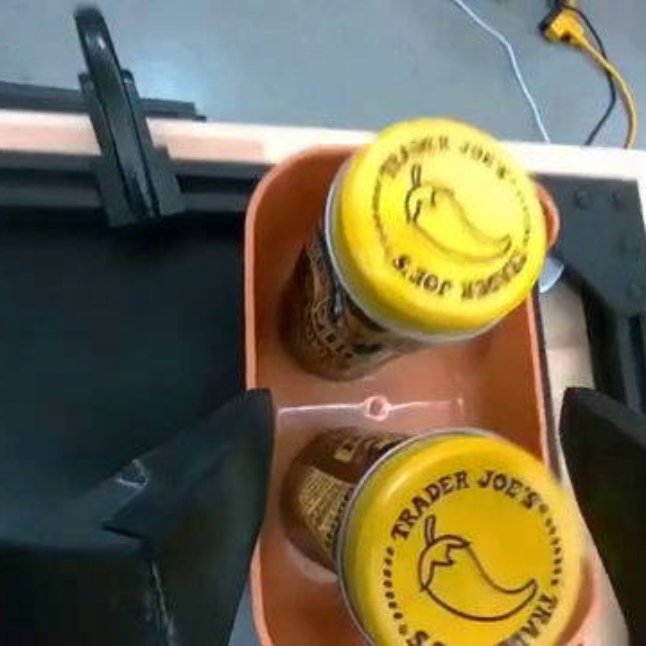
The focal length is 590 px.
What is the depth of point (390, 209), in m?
0.124
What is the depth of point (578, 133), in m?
1.346
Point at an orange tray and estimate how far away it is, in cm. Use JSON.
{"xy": [460, 384], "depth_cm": 23.2}
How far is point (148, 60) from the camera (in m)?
1.097
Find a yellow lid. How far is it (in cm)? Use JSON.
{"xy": [460, 558], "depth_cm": 11.5}
